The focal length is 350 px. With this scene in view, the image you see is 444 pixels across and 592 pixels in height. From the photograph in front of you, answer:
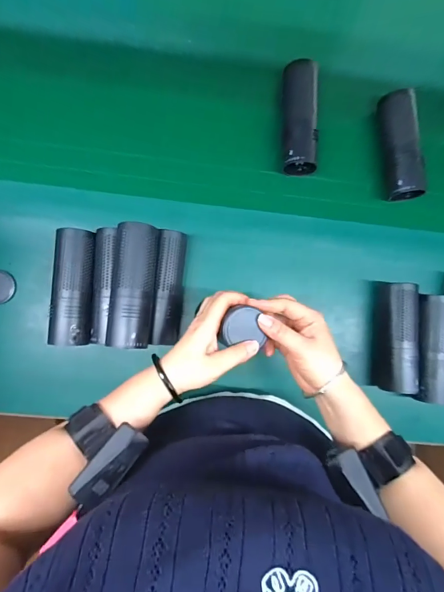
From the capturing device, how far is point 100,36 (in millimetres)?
745

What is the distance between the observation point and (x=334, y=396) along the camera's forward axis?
14.42 inches

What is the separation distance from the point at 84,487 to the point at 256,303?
0.788 ft

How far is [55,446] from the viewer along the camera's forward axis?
311 millimetres

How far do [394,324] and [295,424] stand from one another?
23.9 centimetres

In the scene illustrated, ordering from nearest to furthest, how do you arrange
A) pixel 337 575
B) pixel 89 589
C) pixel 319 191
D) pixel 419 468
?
pixel 89 589, pixel 337 575, pixel 419 468, pixel 319 191

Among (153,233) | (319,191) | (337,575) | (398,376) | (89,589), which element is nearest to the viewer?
(89,589)

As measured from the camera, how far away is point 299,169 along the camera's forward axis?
1.820ft

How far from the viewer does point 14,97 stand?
767 millimetres

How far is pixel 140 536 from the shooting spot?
17.2cm

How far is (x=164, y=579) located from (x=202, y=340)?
0.763ft

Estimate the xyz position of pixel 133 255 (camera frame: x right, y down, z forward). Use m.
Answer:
(-0.115, -0.052, 0.449)

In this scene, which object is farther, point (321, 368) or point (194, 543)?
point (321, 368)

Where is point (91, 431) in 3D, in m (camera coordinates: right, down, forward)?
(-0.123, 0.127, 0.325)

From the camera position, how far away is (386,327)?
0.532m

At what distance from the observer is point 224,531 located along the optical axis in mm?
180

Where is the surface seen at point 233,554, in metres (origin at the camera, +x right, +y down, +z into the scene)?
(0.006, 0.129, 0.173)

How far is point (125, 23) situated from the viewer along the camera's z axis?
0.740m

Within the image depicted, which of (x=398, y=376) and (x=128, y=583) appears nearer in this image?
(x=128, y=583)

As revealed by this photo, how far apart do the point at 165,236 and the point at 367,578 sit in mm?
418

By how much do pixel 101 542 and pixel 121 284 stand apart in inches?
12.30

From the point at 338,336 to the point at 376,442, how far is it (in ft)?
0.770
